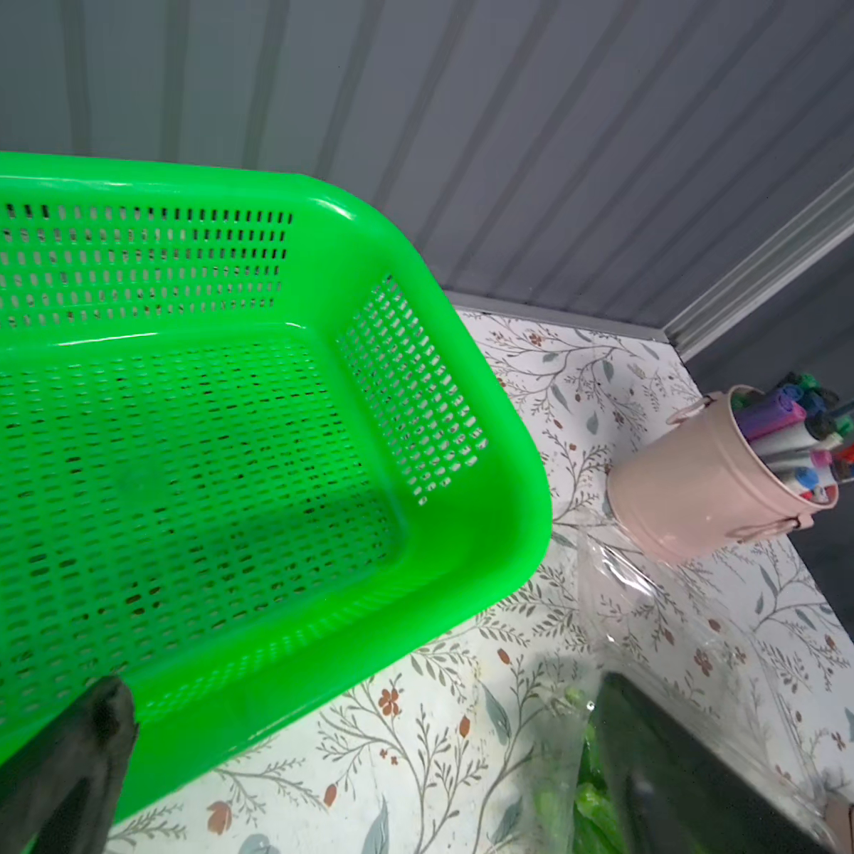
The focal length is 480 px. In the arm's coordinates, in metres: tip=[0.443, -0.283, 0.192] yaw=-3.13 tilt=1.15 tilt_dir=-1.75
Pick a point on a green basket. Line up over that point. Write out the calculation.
Green basket: pixel (91, 419)
Where the gripper would land: (262, 742)
Offset right in the image: about -0.100 m
Offset up in the image: about 0.153 m
Image right, in the arm's axes = (cos(yaw), sin(yaw)) = (cos(-3.13), sin(-3.13)) = (-1.000, -0.012)
Image up, in the arm's axes = (-sin(yaw), cos(yaw)) = (0.012, -1.000)
Move = offset right * image right + offset up * image up = -0.100 * (-1.000, -0.012) + 0.153 * (0.012, -1.000) = (0.102, -0.152) m
New position = tip + move = (0.443, -0.283) + (0.102, -0.152) = (0.545, -0.435) m
Length of the move = sqrt(0.102^2 + (-0.152)^2) = 0.183 m
Lined up already (within 0.02 m)? 0.183 >= 0.02, so no
